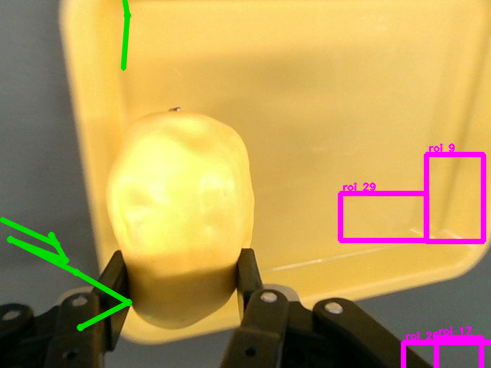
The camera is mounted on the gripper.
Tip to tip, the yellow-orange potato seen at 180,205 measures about 8.3 cm.
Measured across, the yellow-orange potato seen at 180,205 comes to 5.5 cm.
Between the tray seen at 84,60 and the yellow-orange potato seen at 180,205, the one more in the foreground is the yellow-orange potato.
